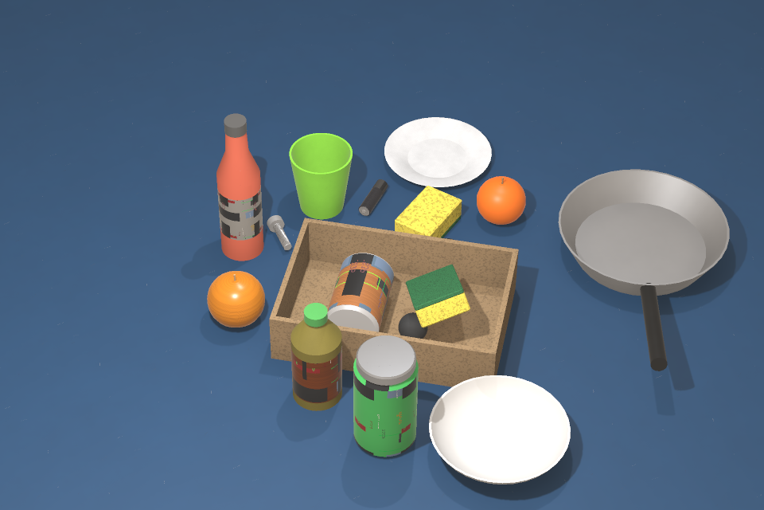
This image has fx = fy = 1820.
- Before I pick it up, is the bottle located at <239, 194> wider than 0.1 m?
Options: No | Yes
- No
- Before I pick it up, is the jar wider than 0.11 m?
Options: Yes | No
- No
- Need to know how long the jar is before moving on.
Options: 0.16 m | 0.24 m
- 0.16 m
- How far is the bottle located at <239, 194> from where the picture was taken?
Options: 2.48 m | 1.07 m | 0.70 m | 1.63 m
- 2.48 m
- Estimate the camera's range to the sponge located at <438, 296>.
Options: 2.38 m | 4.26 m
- 2.38 m
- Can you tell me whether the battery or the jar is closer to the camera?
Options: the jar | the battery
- the jar
